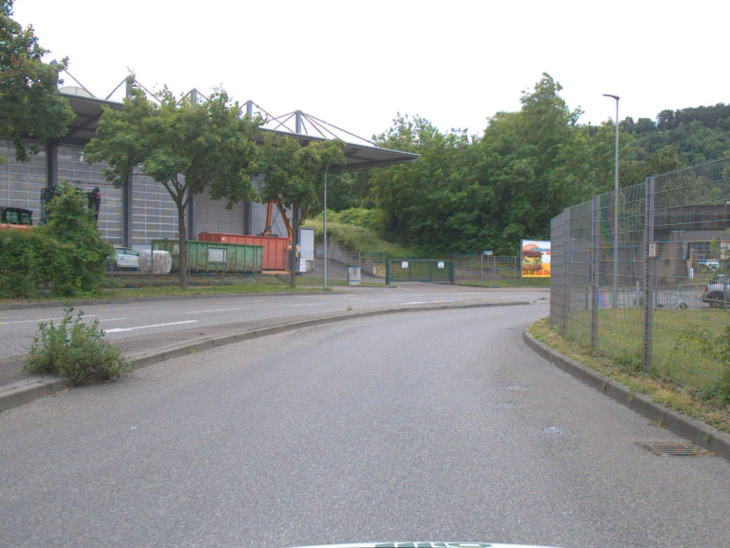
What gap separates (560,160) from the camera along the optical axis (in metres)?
60.3

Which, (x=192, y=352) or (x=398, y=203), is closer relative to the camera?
(x=192, y=352)

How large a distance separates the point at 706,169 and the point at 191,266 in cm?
3470

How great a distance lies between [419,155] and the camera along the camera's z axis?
2611 inches

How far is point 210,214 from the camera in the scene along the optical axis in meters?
55.1

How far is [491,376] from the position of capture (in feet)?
35.6

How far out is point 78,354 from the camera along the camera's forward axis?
8.83 meters

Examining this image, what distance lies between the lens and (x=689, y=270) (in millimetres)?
8469

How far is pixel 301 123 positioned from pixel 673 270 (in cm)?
5415

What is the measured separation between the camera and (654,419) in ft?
24.8

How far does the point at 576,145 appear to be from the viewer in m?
58.7

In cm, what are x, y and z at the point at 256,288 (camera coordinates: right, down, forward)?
(-559, 72, 3817)

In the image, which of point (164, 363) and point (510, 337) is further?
point (510, 337)

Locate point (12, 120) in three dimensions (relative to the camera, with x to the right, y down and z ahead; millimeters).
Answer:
(-12708, -5276, 27074)

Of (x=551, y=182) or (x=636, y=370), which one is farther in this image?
(x=551, y=182)

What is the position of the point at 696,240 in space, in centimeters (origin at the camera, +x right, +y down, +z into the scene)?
(376, -36, 820)

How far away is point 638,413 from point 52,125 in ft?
76.5

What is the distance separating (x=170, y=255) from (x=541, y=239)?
32.4 meters

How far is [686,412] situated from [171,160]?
25.8 m

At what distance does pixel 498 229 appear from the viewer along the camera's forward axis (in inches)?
2517

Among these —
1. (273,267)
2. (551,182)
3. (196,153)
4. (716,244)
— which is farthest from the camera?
(551,182)

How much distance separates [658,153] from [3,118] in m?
60.3

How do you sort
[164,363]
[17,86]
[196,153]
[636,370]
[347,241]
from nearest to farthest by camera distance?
[636,370] < [164,363] < [17,86] < [196,153] < [347,241]
